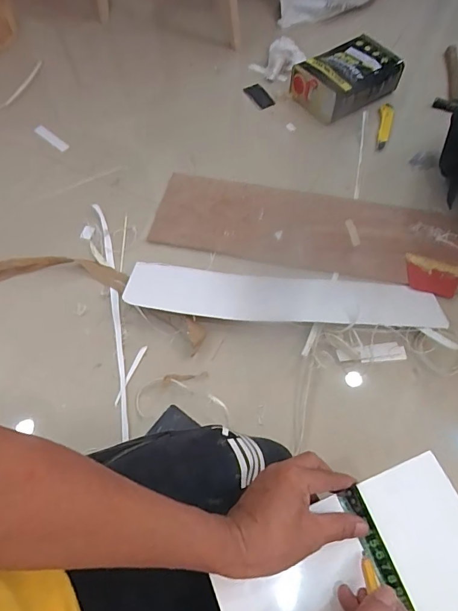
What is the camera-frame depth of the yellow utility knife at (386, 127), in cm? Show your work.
Opposite edges: (385, 103), (382, 150)
Actual size across the line of sight ≈ 12.1 cm
Size in the image = √((385 - 382)² + (150 - 103)²) = 47 px
Focal length ≈ 410 px
Depth = focal length × actual size / size in the image = 410 × 12.1 / 47 = 105.6 cm
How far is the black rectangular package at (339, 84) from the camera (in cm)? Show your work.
Opposite edges: (295, 102), (395, 53)
Actual size across the line of sight ≈ 29.1 cm
Size in the image = √((395 - 295)² + (102 - 53)²) = 111 px
Depth = focal length × actual size / size in the image = 410 × 29.1 / 111 = 107.5 cm
